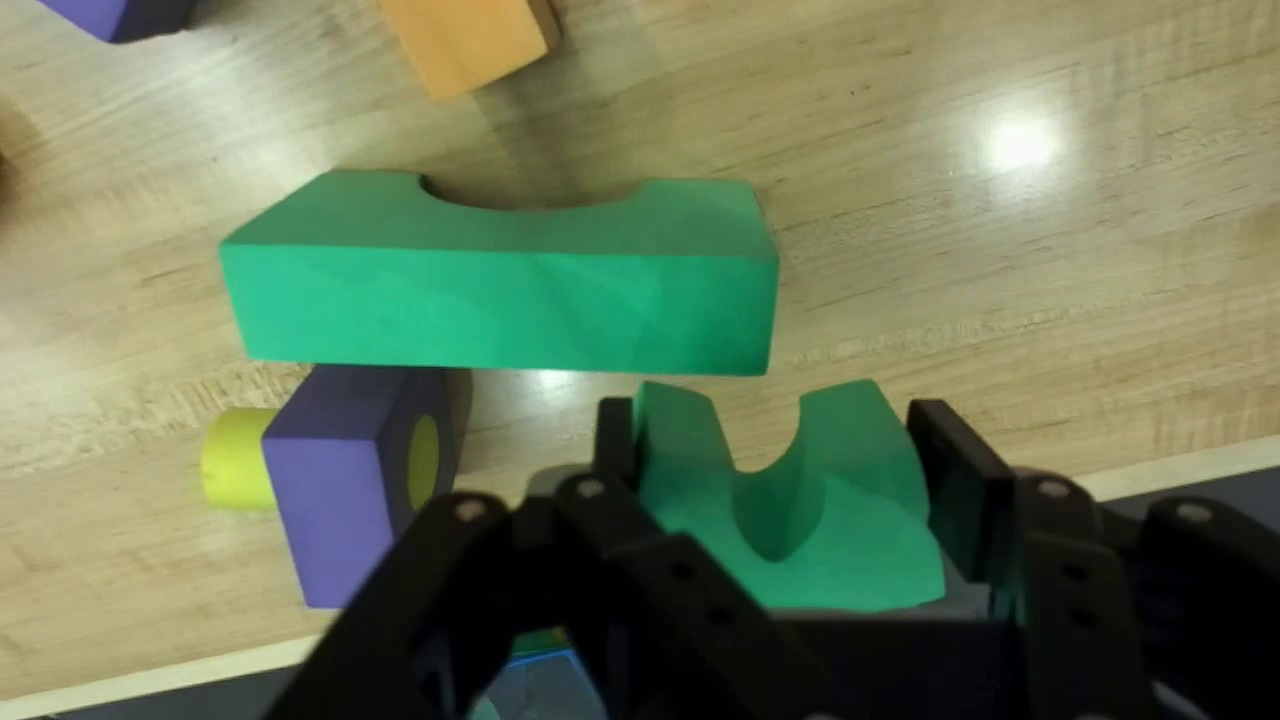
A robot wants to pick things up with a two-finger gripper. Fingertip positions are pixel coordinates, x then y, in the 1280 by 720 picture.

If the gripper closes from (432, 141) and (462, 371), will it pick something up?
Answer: Yes

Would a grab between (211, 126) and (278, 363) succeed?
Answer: No

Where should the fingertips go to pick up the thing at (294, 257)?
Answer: [[422, 137], [579, 375]]

